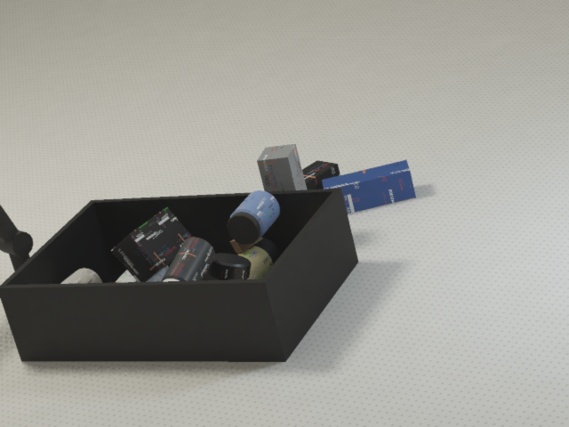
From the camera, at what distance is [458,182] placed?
12.448 ft

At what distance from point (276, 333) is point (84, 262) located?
651 millimetres

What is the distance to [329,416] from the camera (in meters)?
2.995

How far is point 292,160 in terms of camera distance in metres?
3.593

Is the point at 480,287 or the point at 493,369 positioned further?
the point at 480,287

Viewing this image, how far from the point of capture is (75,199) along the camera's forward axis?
4.246m

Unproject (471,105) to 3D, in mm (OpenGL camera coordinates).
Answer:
(461, 266, -4207)

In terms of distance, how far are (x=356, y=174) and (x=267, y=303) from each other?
27.48 inches

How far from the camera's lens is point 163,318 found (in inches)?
129.26

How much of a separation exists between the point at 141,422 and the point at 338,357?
1.258 feet

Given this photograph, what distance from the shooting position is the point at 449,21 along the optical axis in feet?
15.890

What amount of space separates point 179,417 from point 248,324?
226 mm

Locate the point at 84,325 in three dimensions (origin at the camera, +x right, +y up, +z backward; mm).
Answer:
(-395, -220, -3370)

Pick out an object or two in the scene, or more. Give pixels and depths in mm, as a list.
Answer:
- box [374, 186]: 3755 mm
- can [229, 267]: 3367 mm

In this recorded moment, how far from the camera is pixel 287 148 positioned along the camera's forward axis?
142.10 inches

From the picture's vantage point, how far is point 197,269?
3307 millimetres

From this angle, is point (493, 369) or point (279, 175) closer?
point (493, 369)

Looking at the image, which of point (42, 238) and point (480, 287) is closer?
point (480, 287)
